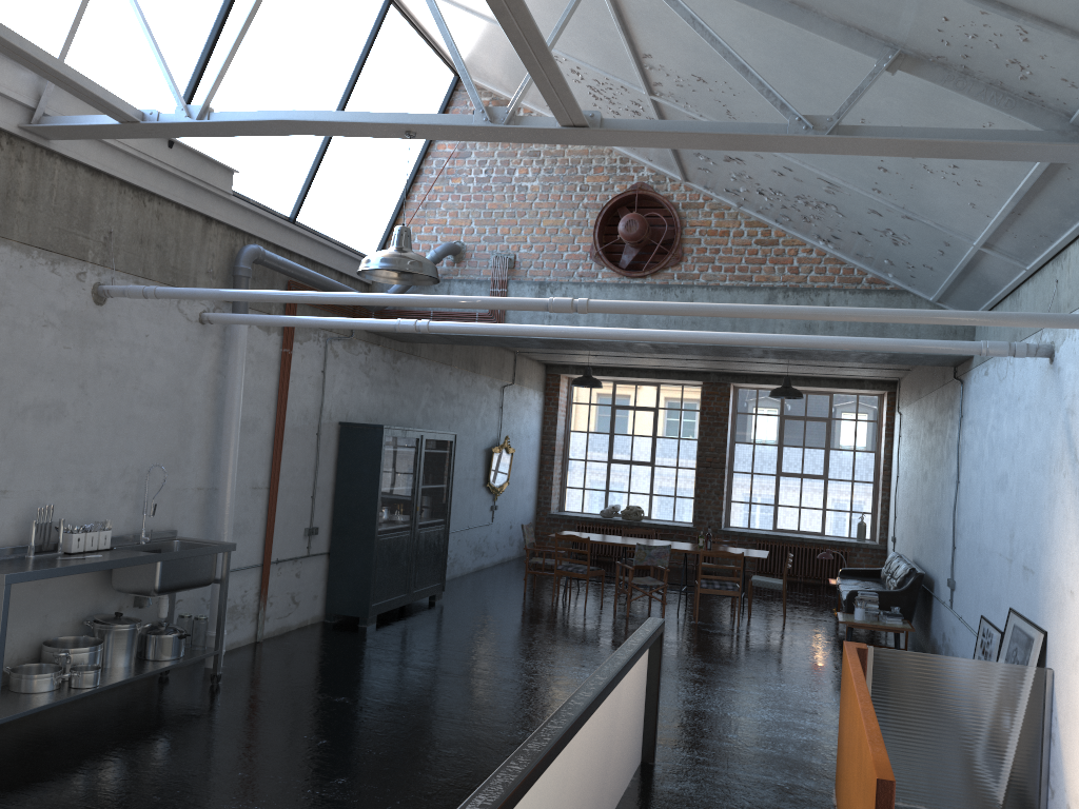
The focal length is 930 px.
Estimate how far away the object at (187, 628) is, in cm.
783.3
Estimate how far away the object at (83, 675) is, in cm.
651.1
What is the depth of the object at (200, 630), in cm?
779.1
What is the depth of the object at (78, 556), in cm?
656.1
